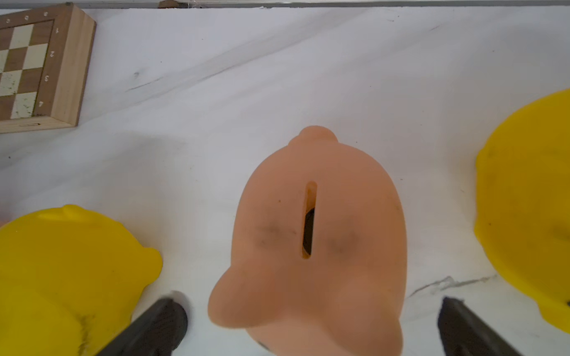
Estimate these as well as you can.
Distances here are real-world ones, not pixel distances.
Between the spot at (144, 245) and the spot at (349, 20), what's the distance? 0.269 m
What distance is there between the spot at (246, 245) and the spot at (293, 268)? 0.026 m
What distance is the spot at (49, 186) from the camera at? 0.302 m
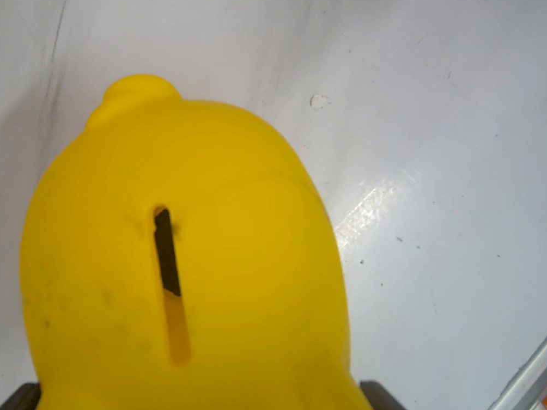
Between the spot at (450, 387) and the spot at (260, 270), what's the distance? 0.191 m
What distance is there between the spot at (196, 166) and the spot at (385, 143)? 0.149 m
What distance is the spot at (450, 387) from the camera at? 0.221 m
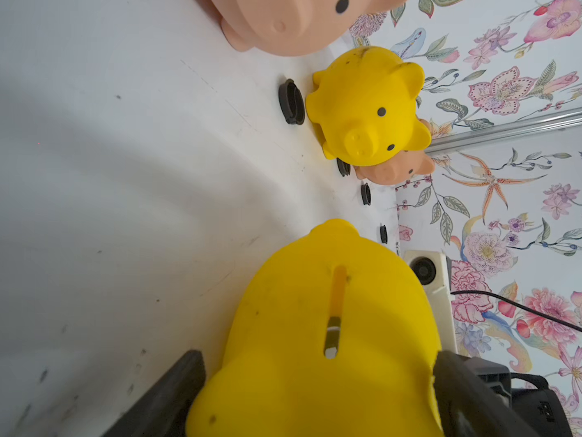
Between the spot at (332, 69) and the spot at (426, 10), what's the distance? 0.409 m
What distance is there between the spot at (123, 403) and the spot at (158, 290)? 0.036 m
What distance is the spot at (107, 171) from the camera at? 0.106 m
